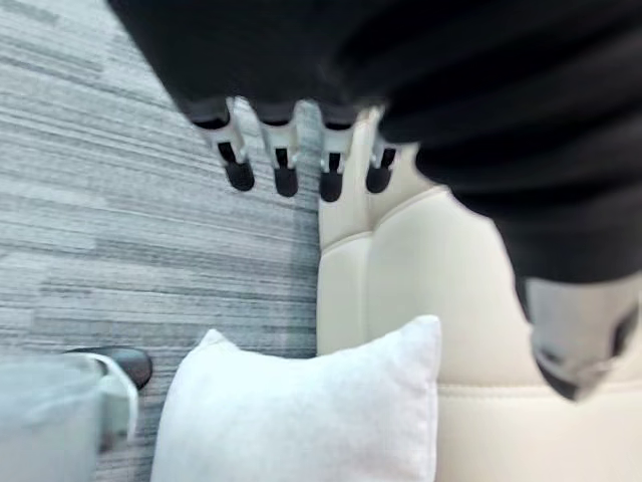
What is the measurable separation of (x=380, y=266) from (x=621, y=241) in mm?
272

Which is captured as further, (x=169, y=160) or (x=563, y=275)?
(x=169, y=160)

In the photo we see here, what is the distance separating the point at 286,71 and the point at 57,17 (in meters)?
0.668

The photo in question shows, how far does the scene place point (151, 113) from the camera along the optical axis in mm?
502

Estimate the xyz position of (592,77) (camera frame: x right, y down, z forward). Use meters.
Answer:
(0.041, -0.027, 0.046)

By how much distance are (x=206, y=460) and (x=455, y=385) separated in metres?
0.208

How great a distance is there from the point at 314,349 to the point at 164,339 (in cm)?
23.9

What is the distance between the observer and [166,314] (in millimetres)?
449

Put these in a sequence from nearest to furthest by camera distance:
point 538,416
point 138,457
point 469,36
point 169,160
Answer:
point 469,36
point 538,416
point 138,457
point 169,160

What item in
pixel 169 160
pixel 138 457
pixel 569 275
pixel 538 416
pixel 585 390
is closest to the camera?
pixel 569 275

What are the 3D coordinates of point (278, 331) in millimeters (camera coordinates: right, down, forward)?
(-86, 139, 517)

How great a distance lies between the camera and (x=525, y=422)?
21.2cm

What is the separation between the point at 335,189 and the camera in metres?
0.202

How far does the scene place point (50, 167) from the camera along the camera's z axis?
42.6 centimetres

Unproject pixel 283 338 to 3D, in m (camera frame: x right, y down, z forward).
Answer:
(-0.078, 0.151, 0.518)

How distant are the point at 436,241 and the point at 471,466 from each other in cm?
17.1

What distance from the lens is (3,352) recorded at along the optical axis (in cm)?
35.7

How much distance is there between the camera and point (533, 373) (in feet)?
0.721

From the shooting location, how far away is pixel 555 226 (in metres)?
0.072

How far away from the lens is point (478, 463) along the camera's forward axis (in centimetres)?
21.2

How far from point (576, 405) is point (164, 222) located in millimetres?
533

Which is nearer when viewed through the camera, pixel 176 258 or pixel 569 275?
pixel 569 275
